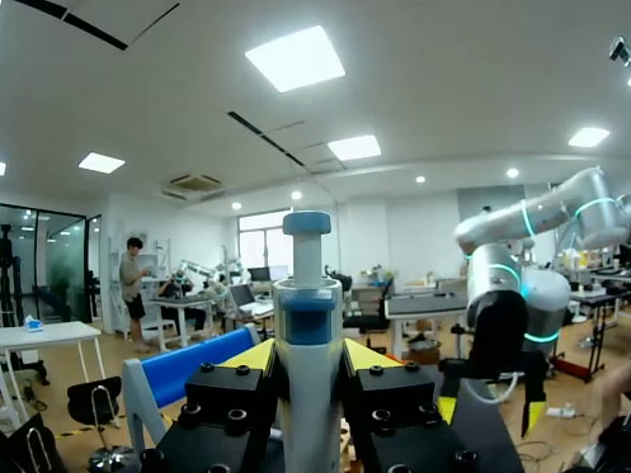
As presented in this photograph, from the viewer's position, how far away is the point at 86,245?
415.2 cm

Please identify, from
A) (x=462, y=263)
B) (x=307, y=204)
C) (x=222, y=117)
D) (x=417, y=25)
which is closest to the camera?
(x=417, y=25)

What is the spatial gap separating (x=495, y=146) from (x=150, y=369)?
439.9cm

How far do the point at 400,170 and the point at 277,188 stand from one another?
2124 mm

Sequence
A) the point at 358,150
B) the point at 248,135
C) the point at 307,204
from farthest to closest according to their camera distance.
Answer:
the point at 307,204, the point at 358,150, the point at 248,135

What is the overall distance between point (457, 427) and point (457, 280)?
4666 mm

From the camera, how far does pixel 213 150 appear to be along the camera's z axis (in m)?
3.119

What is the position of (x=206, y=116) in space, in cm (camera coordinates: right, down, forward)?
(-108.7, -122.0, 236.3)

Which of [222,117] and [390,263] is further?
[390,263]

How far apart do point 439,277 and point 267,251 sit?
3.844 metres

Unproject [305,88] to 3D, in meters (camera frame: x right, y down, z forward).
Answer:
(-0.082, -1.316, 2.132)

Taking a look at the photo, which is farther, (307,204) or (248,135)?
(307,204)

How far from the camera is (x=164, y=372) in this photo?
0.291 meters

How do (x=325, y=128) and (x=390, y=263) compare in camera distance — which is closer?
(x=325, y=128)

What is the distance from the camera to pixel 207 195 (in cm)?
483.5

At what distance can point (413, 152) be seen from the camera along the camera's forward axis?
3638 millimetres

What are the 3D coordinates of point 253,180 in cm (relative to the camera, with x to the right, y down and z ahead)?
(-105.5, -95.6, 445.7)

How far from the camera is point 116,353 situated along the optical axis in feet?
8.725

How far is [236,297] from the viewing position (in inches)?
94.32

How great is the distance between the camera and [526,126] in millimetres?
2460

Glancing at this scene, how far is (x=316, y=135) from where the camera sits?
3.054 m

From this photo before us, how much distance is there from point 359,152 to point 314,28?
2.273 metres

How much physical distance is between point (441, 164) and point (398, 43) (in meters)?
2.585
